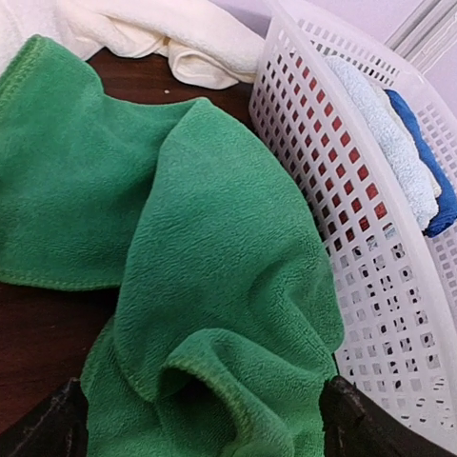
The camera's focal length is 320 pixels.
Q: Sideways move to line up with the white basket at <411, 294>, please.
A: Right 0.090 m
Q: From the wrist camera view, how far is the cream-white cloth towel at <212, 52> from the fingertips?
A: Approximately 0.246 m
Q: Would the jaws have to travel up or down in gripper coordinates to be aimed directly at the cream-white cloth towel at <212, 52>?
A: Up
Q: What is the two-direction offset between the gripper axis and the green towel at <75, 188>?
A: Left 0.065 m / up 0.042 m
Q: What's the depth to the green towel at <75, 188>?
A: Approximately 0.156 m
